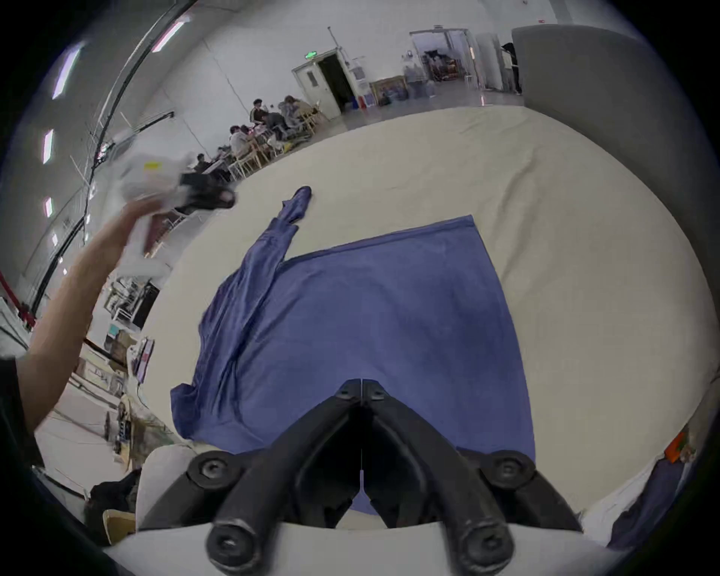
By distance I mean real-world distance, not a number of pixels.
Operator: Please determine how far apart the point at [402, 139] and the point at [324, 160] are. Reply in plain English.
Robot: About 13.0 inches, straight-line.
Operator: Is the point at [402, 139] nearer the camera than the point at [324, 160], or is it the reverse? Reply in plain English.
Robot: The point at [402, 139] is closer to the camera.
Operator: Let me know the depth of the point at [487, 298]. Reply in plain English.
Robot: 9.4 inches.
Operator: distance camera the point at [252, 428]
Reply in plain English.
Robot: Maybe 9.5 inches.
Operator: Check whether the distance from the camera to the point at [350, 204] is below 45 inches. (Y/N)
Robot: Y
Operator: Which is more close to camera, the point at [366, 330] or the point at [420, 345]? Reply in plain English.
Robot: Looks like the point at [420, 345].
